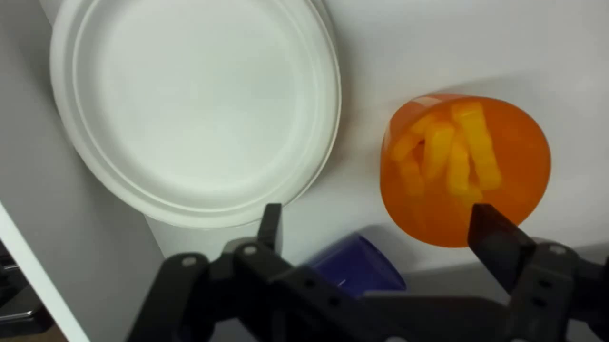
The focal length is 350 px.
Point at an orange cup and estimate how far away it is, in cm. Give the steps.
Pixel: (451, 169)
Edges: (458, 247), (471, 96)
Apparent size = √((471 − 458)² + (247 − 96)²) = 152 px
Actual size ≈ 8.4 cm
Depth = focal length × actual size ÷ apparent size = 350 × 8.4 ÷ 152 = 19.3 cm
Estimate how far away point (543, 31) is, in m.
0.212
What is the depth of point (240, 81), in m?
0.220
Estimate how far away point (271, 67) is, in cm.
21.3
